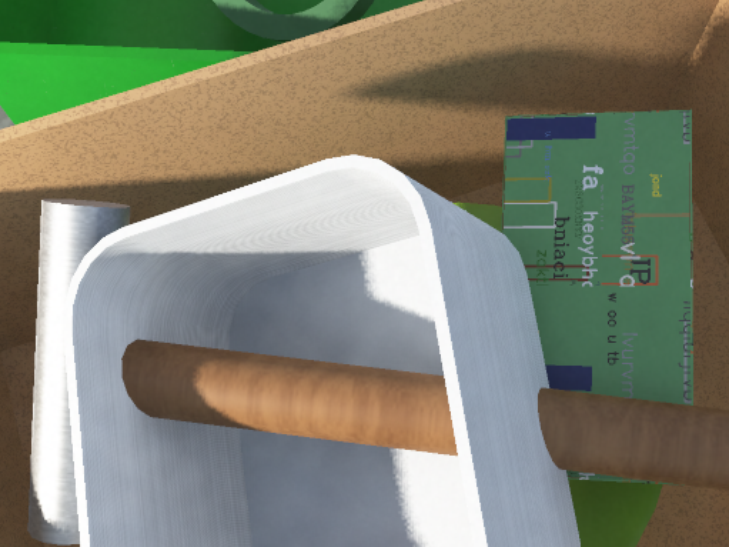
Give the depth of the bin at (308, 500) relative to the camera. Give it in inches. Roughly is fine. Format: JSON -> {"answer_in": 13}
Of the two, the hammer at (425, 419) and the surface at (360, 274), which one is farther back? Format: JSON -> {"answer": "surface at (360, 274)"}
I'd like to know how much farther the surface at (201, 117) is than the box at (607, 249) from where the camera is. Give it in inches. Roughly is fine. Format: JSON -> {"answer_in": 2}
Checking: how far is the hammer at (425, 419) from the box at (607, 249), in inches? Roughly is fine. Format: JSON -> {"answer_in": 3}
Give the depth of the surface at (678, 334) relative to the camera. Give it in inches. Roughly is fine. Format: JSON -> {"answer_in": 11}
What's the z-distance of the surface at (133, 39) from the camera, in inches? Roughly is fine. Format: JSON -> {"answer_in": 21}
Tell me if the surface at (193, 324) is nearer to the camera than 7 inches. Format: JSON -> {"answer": false}
